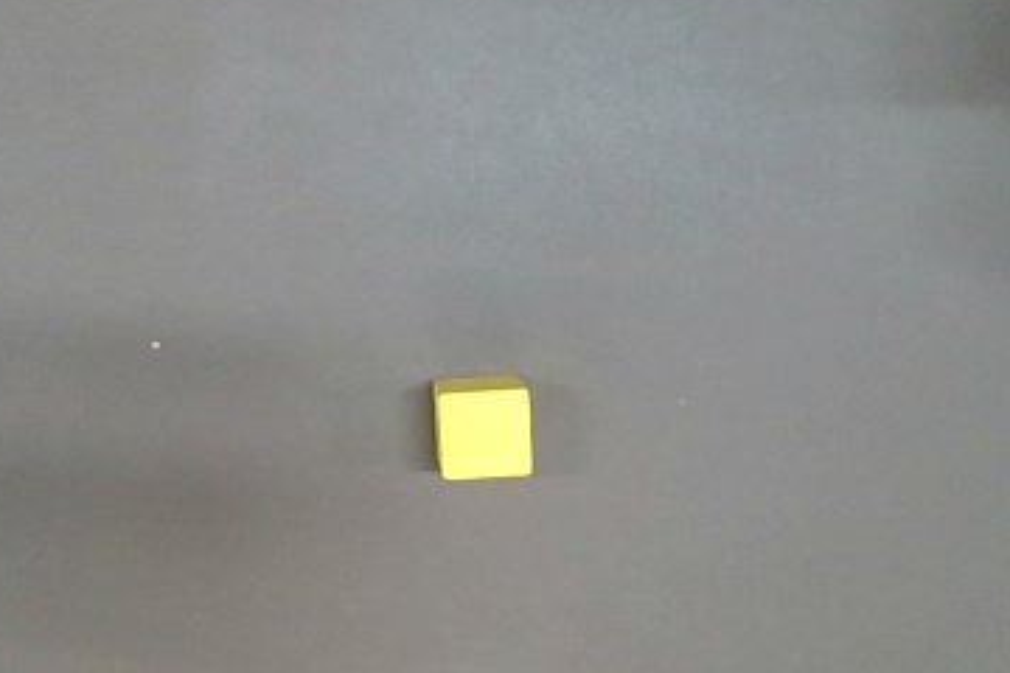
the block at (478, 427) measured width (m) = 0.056
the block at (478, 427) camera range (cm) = 60.1
